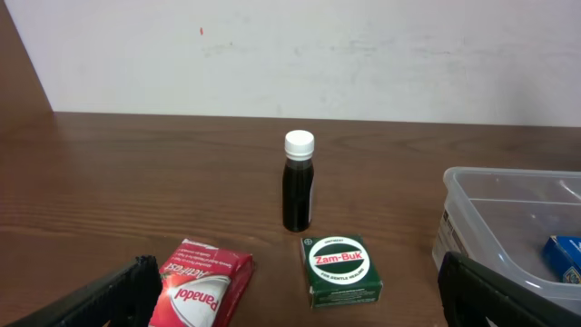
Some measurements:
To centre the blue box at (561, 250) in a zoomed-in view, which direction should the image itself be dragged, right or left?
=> left
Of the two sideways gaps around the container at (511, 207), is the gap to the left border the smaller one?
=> no
